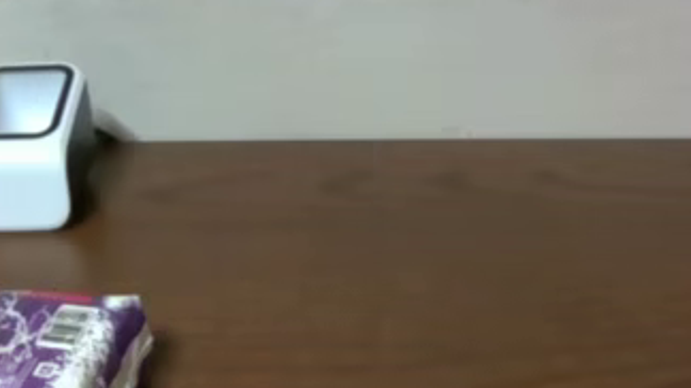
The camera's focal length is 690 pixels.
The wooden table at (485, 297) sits 40.5cm from the camera.
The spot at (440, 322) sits 38.2cm from the camera.
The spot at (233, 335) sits 36.8cm from the camera.
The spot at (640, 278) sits 42.4cm from the camera.
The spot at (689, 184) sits 53.4cm from the camera.
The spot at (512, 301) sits 40.1cm from the camera.
